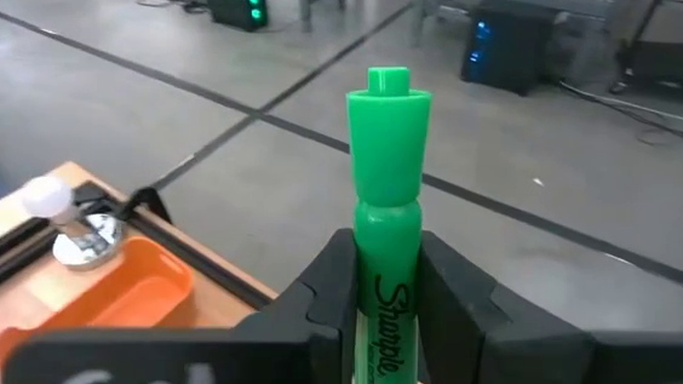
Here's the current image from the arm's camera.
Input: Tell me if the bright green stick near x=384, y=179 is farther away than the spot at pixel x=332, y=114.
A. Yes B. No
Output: B
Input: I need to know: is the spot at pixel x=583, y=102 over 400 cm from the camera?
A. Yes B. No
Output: B
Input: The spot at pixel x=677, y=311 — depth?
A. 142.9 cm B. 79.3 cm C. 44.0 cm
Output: A
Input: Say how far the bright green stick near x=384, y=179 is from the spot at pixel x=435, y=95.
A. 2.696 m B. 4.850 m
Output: A
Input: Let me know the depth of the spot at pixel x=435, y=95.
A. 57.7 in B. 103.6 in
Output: B
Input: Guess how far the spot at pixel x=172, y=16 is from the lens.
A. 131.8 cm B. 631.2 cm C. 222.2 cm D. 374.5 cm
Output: D
